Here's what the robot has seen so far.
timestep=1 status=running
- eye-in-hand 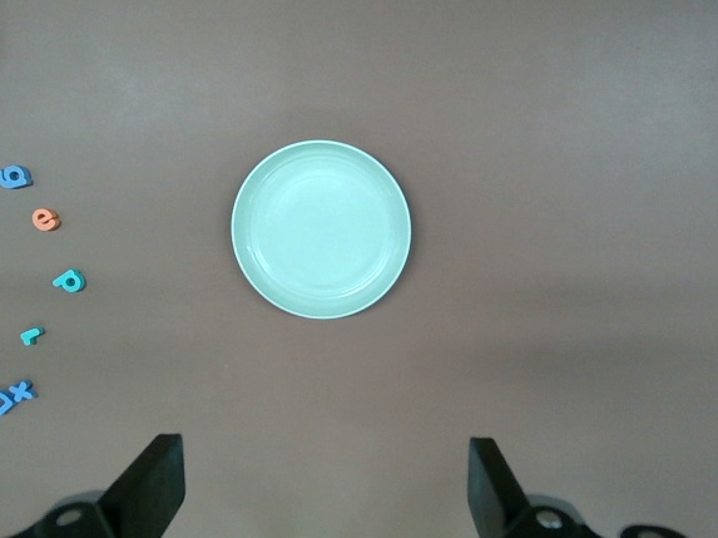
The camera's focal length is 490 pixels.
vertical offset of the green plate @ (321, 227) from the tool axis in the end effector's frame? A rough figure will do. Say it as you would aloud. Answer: sixty-four millimetres up
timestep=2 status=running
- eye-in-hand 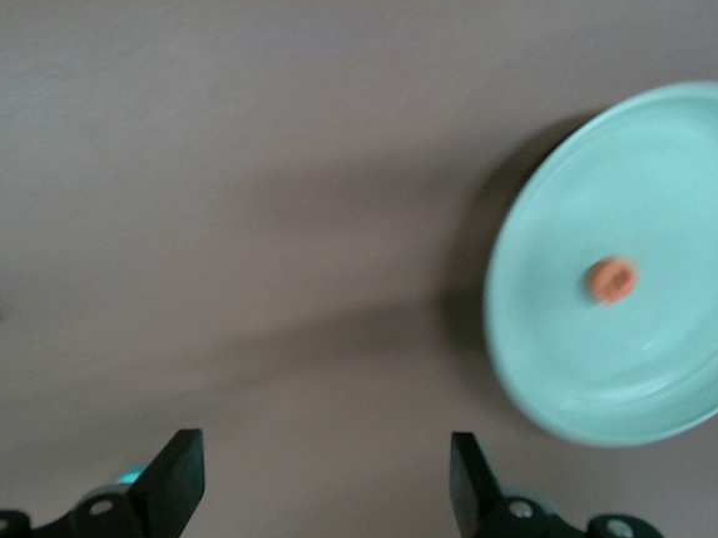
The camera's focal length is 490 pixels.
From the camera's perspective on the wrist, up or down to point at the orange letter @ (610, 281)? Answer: up
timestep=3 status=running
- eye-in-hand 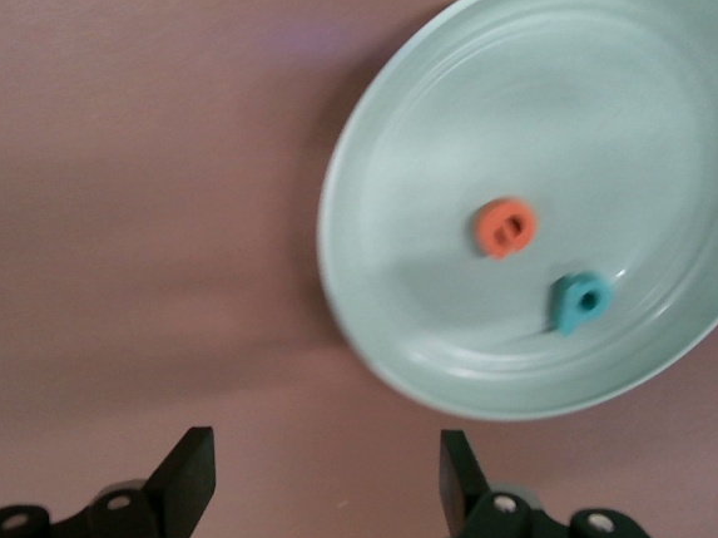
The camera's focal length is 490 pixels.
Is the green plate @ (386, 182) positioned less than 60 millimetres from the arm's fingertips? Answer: no
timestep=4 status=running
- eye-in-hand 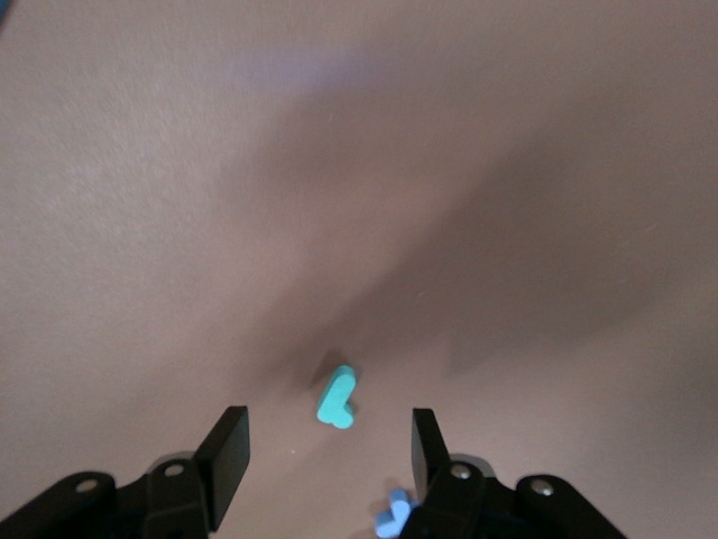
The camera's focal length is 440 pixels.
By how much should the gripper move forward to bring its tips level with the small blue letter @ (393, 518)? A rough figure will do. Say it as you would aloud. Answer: forty-one millimetres
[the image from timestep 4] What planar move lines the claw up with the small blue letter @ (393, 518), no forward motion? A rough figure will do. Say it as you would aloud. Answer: twenty-seven millimetres right and sixty-seven millimetres down
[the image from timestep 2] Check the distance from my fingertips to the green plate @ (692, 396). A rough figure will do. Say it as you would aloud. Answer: two hundred fifty millimetres
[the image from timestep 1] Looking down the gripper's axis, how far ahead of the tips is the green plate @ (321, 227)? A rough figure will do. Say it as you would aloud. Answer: four hundred two millimetres
